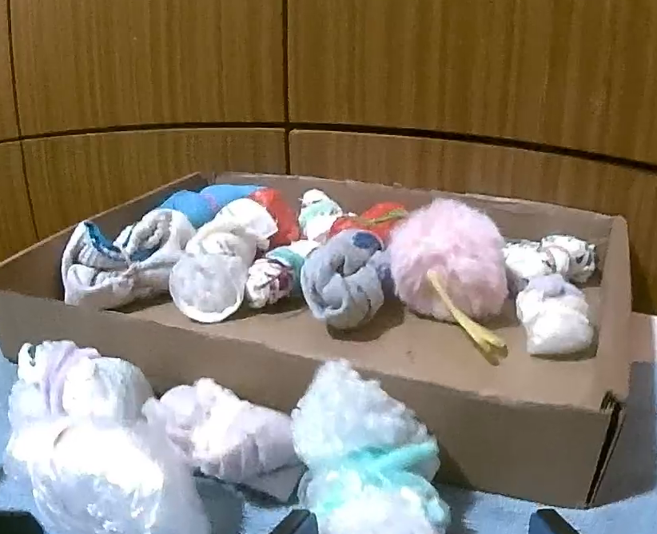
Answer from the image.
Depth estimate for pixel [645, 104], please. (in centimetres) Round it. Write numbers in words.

Thirty centimetres.

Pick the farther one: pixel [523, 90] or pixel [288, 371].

Pixel [523, 90].

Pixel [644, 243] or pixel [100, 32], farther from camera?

Pixel [100, 32].

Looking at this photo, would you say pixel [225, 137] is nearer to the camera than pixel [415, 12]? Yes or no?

No.

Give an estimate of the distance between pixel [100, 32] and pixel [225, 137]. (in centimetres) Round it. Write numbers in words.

Sixteen centimetres.

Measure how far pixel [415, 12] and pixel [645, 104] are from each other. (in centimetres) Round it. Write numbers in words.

Fifteen centimetres.

